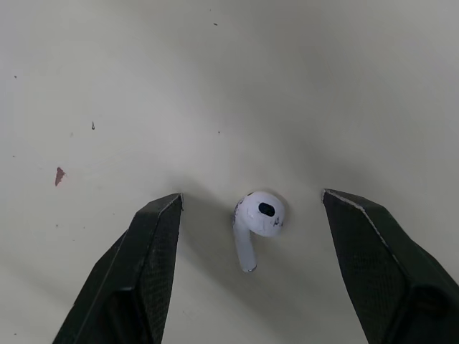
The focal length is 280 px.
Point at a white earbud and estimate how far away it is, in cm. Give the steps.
Location: (260, 211)
Edges: (236, 250), (273, 195)
Size in the image = √((273 - 236)² + (250 - 195)²) = 66 px
Real size ≈ 2.6 cm
Depth = focal length × real size / size in the image = 280 × 2.6 / 66 = 11.0 cm
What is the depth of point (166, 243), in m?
0.080
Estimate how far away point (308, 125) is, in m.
0.102
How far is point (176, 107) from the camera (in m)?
0.102
